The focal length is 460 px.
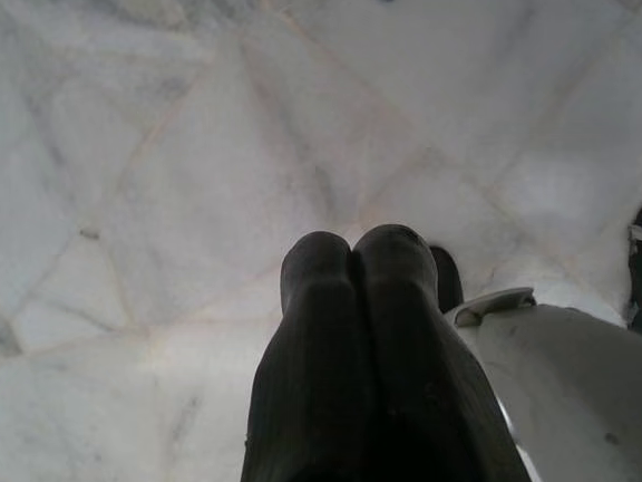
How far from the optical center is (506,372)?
0.717ft

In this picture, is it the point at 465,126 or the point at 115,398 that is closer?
the point at 465,126

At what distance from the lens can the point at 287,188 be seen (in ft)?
1.979

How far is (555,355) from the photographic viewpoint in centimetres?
20.9

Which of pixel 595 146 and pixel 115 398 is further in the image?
pixel 115 398

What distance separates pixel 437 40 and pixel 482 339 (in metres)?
0.415

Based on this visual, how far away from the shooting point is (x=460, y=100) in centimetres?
56.3

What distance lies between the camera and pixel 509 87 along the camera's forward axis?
0.555 m

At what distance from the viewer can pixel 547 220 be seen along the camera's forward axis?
1.872ft

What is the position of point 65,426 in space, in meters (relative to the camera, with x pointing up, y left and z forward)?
(-0.282, 0.389, 0.688)

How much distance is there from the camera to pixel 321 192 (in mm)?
598

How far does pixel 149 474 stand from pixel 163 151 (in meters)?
0.477

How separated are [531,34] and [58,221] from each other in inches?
26.79

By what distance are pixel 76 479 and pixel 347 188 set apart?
0.606 metres

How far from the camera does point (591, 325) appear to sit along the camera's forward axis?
0.728 feet

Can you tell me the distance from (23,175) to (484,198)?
64.3 centimetres

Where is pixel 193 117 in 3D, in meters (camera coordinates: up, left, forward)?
(0.165, 0.171, 0.606)

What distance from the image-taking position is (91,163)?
24.97 inches

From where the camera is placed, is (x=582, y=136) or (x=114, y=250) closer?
(x=582, y=136)

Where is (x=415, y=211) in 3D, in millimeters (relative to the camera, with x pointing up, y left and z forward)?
(38, -121, 588)

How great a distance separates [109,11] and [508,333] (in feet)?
2.099
